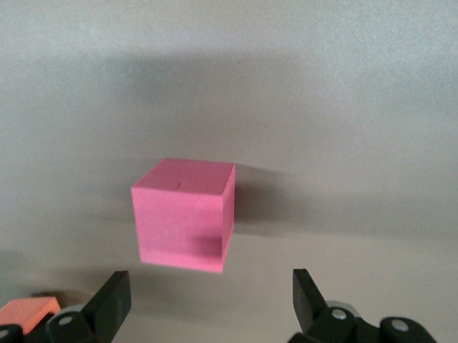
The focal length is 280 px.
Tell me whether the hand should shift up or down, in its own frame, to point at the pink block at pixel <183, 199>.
Up.
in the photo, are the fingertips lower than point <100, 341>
No.
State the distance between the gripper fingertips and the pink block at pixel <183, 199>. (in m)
About 0.048 meters.
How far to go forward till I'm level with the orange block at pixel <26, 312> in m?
About 0.114 meters.
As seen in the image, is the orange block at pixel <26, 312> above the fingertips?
No.
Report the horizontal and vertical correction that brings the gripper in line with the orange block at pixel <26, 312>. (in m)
Left by 0.202 meters and down by 0.100 meters.
